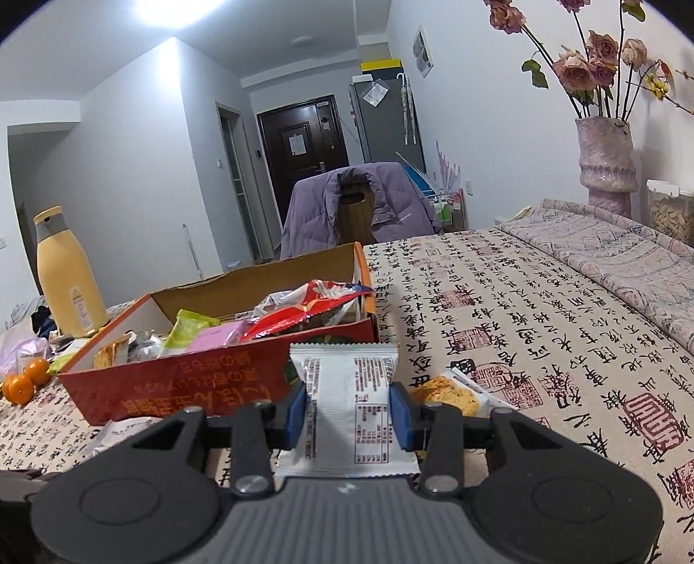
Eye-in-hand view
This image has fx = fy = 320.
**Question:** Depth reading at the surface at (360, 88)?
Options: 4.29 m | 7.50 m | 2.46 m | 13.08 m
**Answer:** 2.46 m

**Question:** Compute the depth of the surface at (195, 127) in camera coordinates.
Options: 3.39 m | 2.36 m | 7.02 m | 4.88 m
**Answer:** 2.36 m

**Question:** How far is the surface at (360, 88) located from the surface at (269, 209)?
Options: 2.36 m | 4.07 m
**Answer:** 2.36 m

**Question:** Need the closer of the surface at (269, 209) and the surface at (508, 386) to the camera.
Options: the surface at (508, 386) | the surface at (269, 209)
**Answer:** the surface at (508, 386)

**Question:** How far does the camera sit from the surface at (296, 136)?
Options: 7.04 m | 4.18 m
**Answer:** 4.18 m

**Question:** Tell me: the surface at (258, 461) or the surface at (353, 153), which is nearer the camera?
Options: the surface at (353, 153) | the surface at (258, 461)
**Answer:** the surface at (258, 461)

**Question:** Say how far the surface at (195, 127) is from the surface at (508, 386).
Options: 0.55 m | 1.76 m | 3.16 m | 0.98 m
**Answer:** 3.16 m

